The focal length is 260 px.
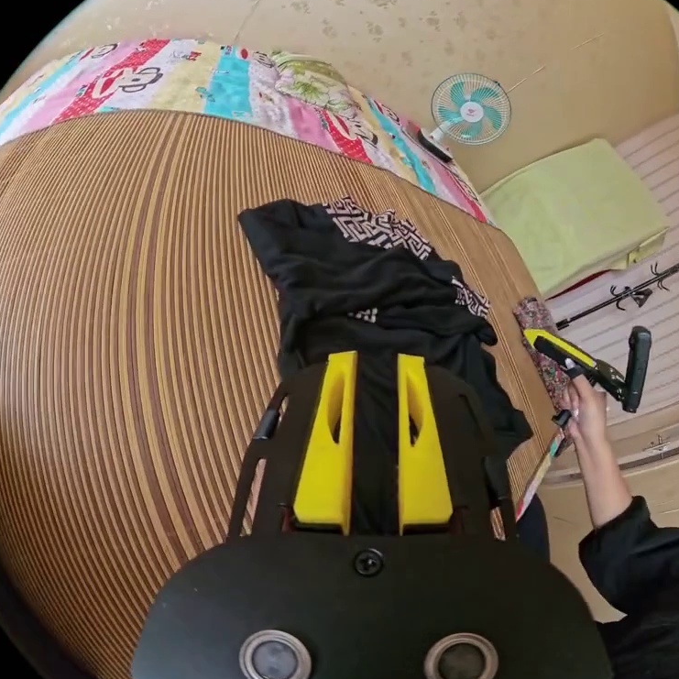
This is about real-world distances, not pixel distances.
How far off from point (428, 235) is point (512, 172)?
1919 millimetres

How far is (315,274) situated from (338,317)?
2.62 inches

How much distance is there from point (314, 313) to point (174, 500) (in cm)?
25.8

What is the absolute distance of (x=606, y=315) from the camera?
147.3 cm

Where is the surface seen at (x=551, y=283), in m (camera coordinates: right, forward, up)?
(1.605, 1.539, 0.474)

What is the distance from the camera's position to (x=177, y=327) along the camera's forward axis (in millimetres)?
250

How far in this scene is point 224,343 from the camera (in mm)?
274

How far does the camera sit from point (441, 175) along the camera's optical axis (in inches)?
38.30

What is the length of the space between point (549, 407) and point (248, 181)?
0.993 metres

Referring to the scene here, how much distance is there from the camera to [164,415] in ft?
0.693

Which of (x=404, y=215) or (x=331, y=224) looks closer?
(x=331, y=224)

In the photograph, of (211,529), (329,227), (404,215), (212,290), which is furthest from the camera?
(404,215)

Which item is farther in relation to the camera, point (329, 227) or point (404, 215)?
point (404, 215)

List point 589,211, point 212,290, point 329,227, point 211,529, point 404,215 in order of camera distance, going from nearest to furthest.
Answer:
point 211,529 < point 212,290 < point 329,227 < point 404,215 < point 589,211

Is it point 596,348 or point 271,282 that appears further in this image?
point 596,348

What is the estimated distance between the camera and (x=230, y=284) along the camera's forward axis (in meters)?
0.305

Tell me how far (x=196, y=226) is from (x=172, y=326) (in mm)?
148

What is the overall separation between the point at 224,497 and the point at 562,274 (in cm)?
228.5

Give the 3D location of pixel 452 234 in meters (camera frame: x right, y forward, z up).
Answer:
(0.340, 0.721, 0.336)

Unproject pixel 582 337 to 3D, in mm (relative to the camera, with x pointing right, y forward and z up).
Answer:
(2195, 1684, 67)

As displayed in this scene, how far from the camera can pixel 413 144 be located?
1.005 m

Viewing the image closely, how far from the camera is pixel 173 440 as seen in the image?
0.207 metres

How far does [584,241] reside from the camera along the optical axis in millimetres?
1302
